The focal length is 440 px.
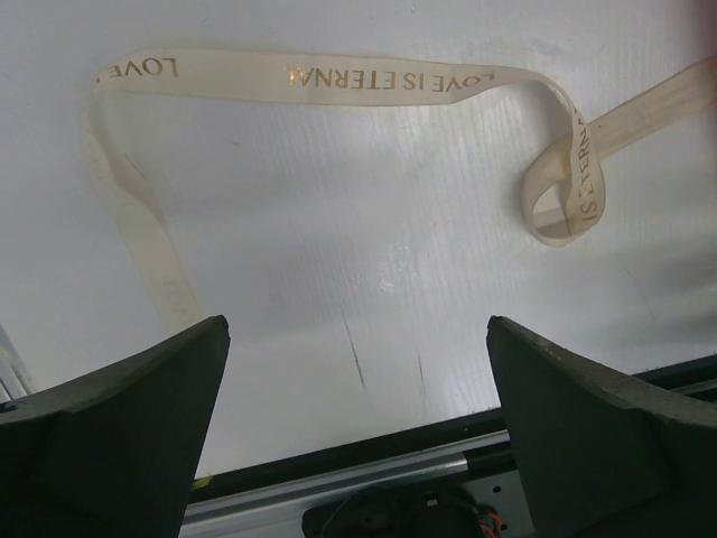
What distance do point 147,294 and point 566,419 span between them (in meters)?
0.249

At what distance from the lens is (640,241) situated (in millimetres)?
281

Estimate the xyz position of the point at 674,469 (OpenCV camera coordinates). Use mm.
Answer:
(44, 27, 60)

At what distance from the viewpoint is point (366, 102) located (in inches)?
9.41

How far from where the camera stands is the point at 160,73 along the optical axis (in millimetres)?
226

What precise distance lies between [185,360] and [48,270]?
8.00 inches

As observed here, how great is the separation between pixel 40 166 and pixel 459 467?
33.6 cm

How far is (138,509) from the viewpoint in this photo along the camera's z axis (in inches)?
3.56

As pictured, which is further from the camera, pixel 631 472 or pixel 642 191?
pixel 642 191

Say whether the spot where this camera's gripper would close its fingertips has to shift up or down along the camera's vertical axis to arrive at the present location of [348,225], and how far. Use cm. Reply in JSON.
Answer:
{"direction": "up", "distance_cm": 4.7}

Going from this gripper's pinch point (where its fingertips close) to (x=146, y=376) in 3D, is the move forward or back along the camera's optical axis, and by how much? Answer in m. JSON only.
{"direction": "back", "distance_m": 0.056}

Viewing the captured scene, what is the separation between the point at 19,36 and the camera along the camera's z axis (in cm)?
21.6

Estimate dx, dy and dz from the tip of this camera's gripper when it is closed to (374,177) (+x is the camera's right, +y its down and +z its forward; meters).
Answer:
(0.009, -0.074, 0.104)

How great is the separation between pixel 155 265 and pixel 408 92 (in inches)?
6.99

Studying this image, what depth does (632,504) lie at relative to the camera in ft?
0.230

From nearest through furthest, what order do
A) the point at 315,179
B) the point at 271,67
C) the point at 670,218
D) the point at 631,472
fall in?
the point at 631,472 < the point at 271,67 < the point at 315,179 < the point at 670,218

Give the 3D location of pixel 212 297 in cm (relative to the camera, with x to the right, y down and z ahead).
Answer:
(-9.2, 1.3, 27.2)

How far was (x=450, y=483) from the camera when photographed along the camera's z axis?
33.3 centimetres

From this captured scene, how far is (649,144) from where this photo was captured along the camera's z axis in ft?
0.851

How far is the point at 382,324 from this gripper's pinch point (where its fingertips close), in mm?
140

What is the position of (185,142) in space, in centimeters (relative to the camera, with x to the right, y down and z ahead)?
(-9.6, -7.3, 23.9)

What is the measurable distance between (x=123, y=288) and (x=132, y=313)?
17mm

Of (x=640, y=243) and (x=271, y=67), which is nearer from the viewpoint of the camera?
(x=271, y=67)

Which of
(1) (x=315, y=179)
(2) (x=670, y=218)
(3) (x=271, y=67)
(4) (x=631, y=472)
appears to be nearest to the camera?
(4) (x=631, y=472)

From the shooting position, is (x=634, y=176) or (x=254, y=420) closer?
(x=634, y=176)

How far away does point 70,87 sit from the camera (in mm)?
226

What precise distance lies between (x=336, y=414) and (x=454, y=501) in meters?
0.116
